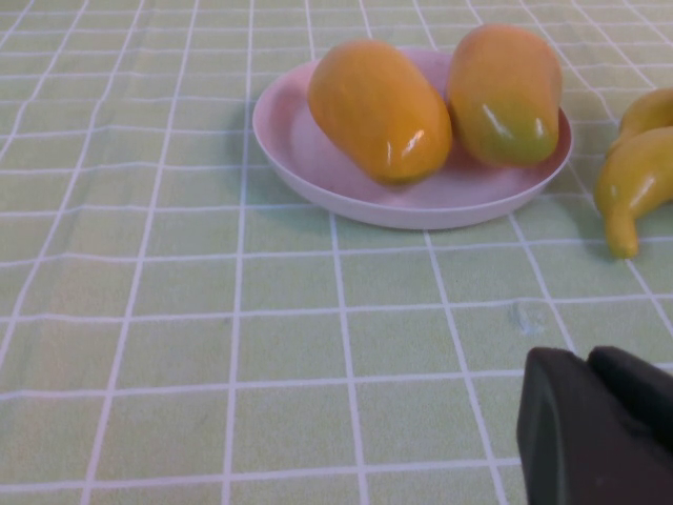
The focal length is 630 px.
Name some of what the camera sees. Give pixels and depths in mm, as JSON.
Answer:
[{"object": "smooth pink plate", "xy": [317, 169], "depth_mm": 373}]

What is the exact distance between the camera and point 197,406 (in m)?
0.25

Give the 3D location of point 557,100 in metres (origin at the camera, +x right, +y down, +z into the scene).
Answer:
(0.123, -0.088, 0.350)

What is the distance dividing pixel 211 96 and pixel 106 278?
0.18 m

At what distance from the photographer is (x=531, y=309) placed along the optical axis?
11.45 inches

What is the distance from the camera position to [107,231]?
1.082ft

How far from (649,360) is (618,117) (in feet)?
0.70

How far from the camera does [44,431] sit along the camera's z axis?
242 millimetres

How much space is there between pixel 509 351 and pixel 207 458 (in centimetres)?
13.2

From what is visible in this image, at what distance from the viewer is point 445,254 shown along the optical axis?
1.047 ft

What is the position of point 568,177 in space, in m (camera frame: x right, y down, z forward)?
(0.137, -0.049, 0.371)

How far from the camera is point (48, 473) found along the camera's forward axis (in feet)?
0.75

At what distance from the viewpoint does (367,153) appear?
12.80 inches

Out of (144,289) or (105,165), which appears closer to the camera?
(144,289)

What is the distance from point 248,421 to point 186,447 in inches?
0.97

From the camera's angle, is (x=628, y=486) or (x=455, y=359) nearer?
(x=628, y=486)

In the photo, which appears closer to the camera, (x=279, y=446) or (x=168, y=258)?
(x=279, y=446)

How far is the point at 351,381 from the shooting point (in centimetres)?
26.0
